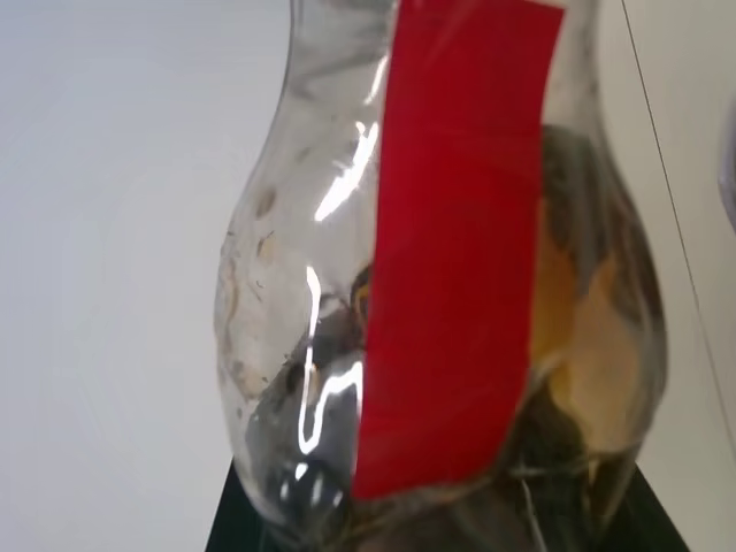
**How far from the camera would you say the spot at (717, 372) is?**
9.5 in

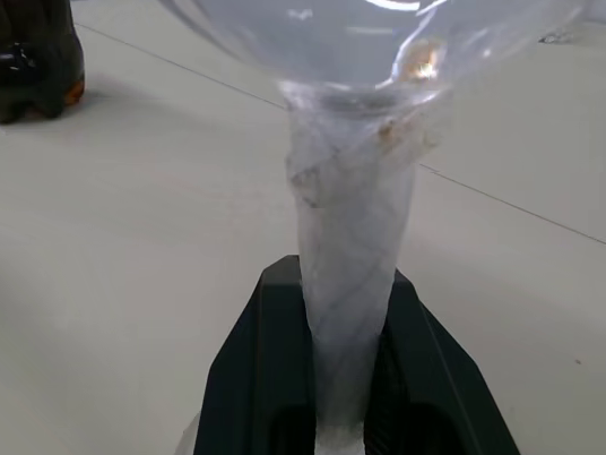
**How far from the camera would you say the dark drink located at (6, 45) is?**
10.6 in

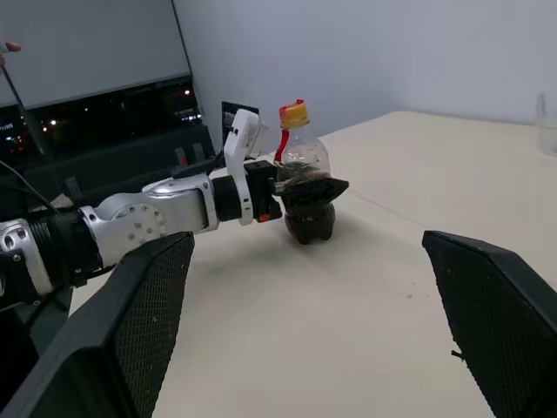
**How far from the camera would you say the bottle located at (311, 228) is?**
15.5 in

